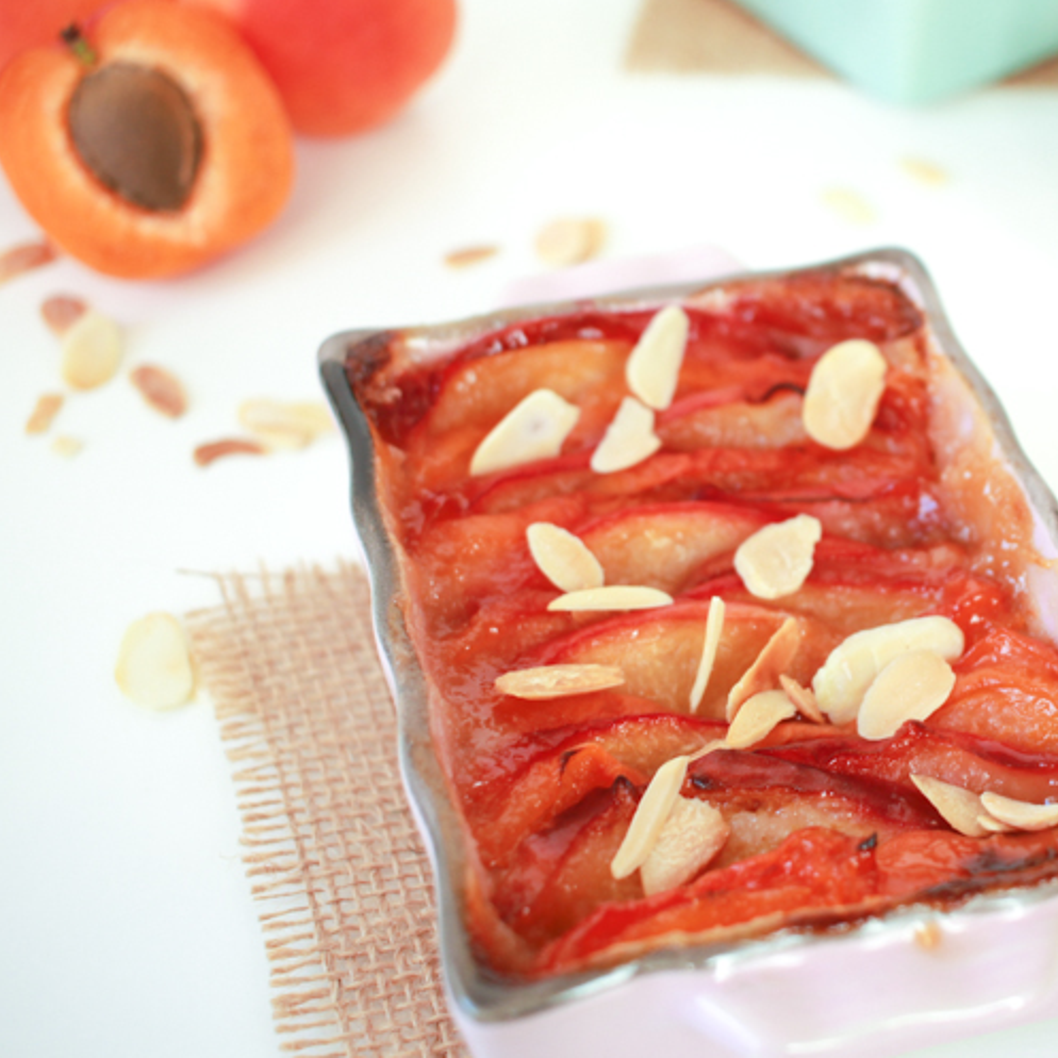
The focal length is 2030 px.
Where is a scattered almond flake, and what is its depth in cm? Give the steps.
Pixel: (875, 658)
Opposite edges: (816, 695), (952, 620)
Span in the image = sqrt((952 - 816)**2 + (695 - 620)**2) = 155 px
True span ~ 1.9 cm
Depth = focal length * true span / span in the image = 2030 * 1.9 / 155 = 24.9 cm
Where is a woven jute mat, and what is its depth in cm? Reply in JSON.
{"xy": [750, 47], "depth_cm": 39.5}
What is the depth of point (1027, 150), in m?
0.374
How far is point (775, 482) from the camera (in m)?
0.269
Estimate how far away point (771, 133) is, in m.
0.378
